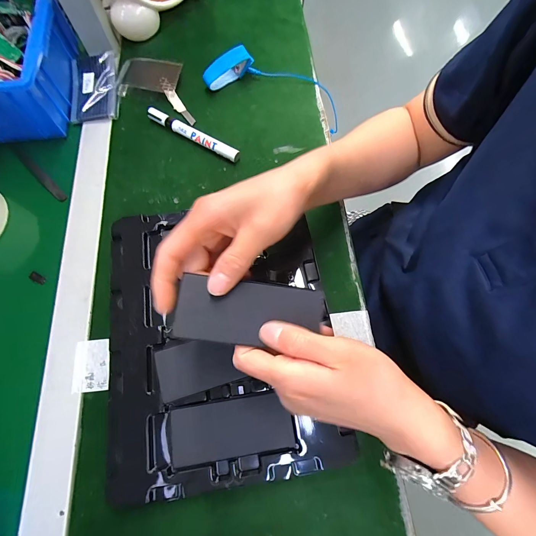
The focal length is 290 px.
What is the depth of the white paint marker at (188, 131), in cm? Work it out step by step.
Edge pixels: (147, 111), (238, 158)
True size parallel to the image plane: about 13.9 cm
Size in the image = sqrt((238 - 147)^2 + (158 - 111)^2) = 102 px
Distance = focal length * true size / size in the image = 290 * 13.9 / 102 = 39.5 cm
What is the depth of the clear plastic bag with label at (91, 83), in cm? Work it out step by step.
Edge pixels: (94, 56), (92, 121)
True size parallel to the image plane: about 9.3 cm
Size in the image = sqrt((94 - 92)^2 + (121 - 56)^2) = 65 px
Distance = focal length * true size / size in the image = 290 * 9.3 / 65 = 41.5 cm
